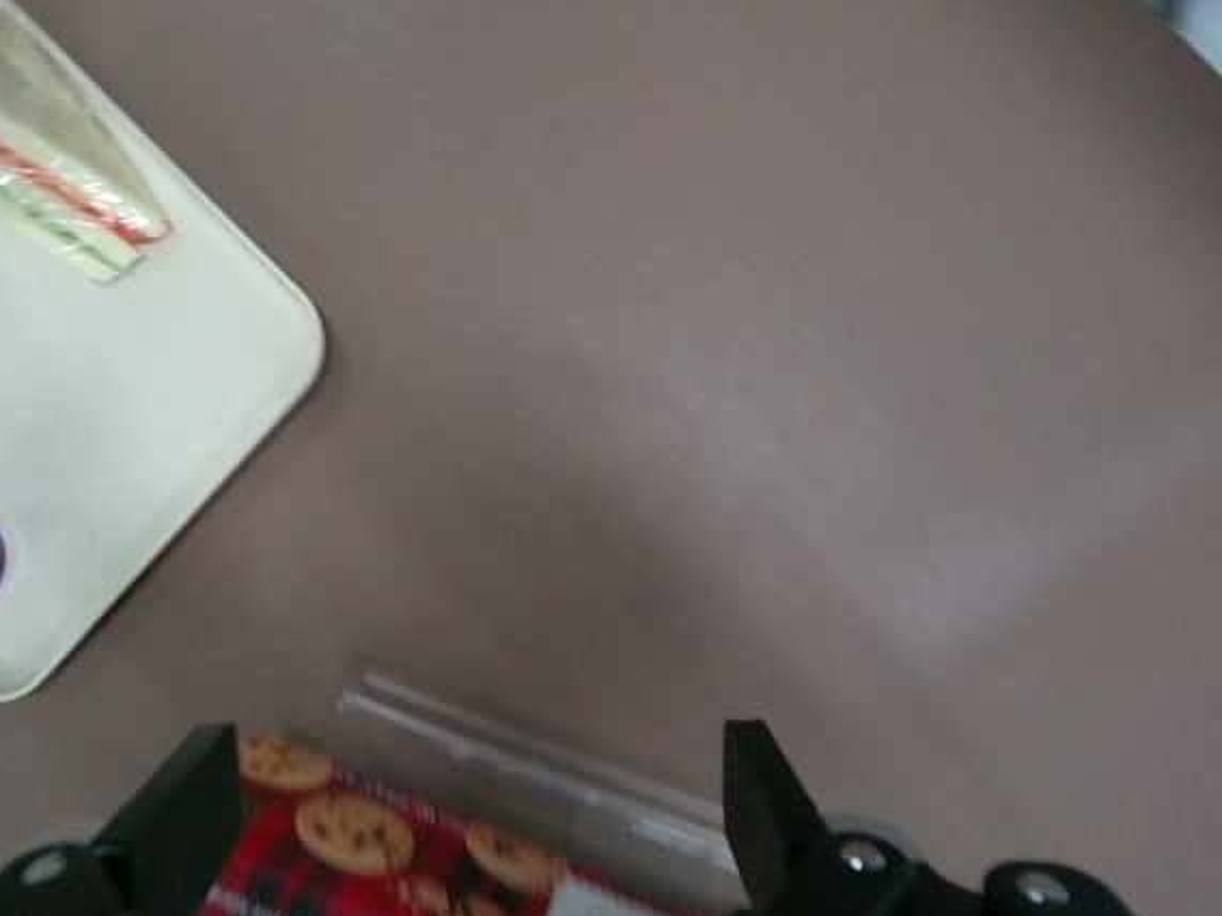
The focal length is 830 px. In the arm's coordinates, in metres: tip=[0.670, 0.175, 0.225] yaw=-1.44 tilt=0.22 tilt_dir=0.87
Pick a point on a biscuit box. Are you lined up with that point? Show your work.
Biscuit box: pixel (348, 869)
Where the gripper would land: (600, 578)
Offset right in the image ~ -0.085 m
Offset up in the image ~ -0.093 m
Image right, in the arm's axes = (cos(yaw), sin(yaw)) = (cos(-1.44), sin(-1.44)) = (0.130, -0.991)
Image up, in the arm's axes = (-sin(yaw), cos(yaw)) = (0.991, 0.130)
Move = offset right * image right + offset up * image up = -0.085 * (0.130, -0.991) + (-0.093) * (0.991, 0.130) = (-0.103, 0.072) m
Goal = tip + move = (0.670, 0.175) + (-0.103, 0.072) = (0.567, 0.247) m
Length of the move = sqrt((-0.103)**2 + 0.072**2) = 0.126 m
Lined up (within 0.02 m)? 0.126 >= 0.02, so no
